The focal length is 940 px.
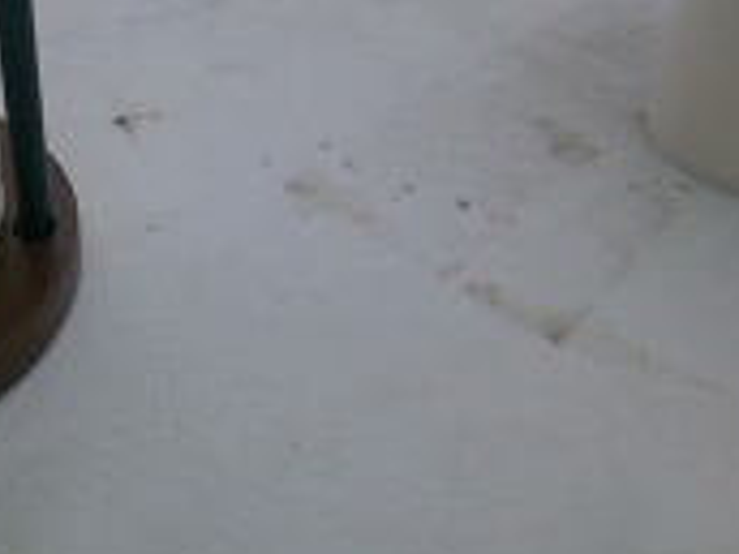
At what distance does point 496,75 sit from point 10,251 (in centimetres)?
15.6

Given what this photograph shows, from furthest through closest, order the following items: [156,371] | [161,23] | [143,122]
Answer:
[161,23] > [143,122] > [156,371]

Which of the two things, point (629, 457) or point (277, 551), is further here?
point (629, 457)

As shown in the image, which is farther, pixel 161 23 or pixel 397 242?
pixel 161 23

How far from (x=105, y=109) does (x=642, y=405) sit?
147mm

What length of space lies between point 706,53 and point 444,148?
67 millimetres

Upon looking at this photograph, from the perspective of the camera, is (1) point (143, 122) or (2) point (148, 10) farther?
(2) point (148, 10)

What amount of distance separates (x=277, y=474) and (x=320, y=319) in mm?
39

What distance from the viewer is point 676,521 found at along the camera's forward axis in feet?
0.537

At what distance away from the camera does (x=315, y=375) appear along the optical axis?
0.177m

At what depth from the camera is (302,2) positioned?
29.7 cm

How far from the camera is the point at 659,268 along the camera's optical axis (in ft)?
0.710

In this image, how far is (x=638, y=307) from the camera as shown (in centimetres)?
20.5

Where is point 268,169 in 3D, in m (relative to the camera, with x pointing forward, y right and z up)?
(0.225, -0.025, 0.026)

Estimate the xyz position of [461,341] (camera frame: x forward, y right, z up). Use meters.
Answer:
(0.189, 0.018, -0.013)

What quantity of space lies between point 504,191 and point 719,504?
92mm

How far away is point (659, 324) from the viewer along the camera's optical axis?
0.201 meters

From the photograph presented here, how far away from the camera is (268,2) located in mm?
294

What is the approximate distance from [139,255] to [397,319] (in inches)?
2.21

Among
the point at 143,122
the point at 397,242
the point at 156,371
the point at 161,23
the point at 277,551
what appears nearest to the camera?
the point at 277,551

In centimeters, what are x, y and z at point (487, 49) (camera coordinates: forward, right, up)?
(28.9, 3.6, 7.1)

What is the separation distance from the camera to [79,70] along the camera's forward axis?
9.77 inches

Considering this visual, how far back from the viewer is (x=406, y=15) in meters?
0.299
